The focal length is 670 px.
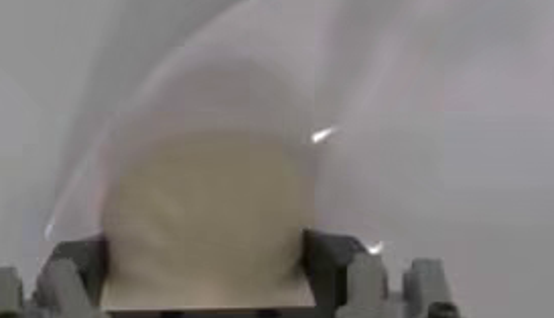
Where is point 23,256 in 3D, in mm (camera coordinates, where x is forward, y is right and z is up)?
(258, -101, -39)

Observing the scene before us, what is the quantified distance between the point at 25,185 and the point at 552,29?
20.3 cm

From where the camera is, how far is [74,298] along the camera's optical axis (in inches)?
6.49

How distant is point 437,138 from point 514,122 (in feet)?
0.089

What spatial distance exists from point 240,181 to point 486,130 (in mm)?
91

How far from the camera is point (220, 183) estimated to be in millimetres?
232

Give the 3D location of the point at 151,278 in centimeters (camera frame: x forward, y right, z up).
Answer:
(22.5, -4.3, -4.0)

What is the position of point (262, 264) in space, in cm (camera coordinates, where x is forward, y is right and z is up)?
(23.2, -0.6, -3.5)

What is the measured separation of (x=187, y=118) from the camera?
0.771 ft

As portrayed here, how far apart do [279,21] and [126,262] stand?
3.86 inches

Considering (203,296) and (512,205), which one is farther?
(512,205)

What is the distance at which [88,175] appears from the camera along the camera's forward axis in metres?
0.232

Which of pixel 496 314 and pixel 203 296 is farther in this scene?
pixel 496 314

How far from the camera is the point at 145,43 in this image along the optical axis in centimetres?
25.7

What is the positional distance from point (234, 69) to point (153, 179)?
48mm

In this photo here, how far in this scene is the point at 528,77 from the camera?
246 mm

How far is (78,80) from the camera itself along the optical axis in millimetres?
257

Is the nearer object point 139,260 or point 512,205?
point 139,260

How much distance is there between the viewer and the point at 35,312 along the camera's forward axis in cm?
15.6

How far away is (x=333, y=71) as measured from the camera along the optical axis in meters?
0.243

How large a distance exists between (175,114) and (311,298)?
0.259 ft
